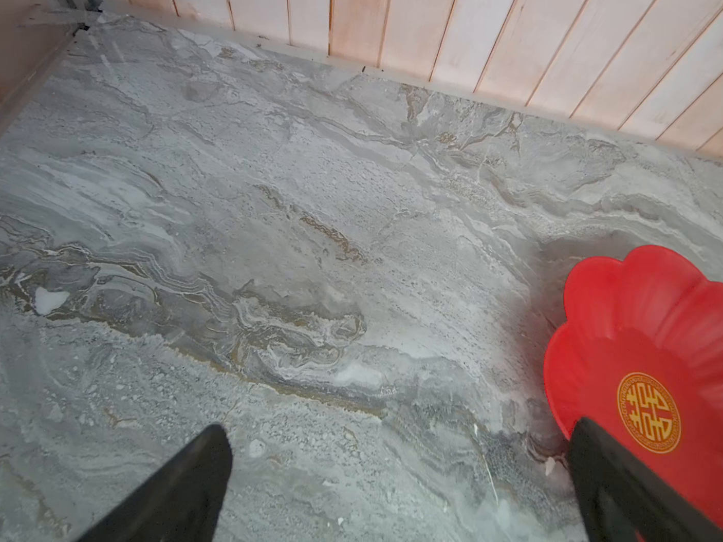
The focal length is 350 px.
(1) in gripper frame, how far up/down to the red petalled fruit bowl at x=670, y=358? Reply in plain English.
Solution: The TCP, moving up or down in the gripper's frame to center on the red petalled fruit bowl at x=670, y=358, needs to go 15.0 cm down.
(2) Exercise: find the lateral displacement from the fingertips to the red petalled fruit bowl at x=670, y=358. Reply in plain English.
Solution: With respect to the gripper tips, the lateral displacement of the red petalled fruit bowl at x=670, y=358 is 26.1 cm to the right.
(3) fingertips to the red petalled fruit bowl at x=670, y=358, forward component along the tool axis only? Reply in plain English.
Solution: The axial distance from the jaws to the red petalled fruit bowl at x=670, y=358 is 18.1 cm.
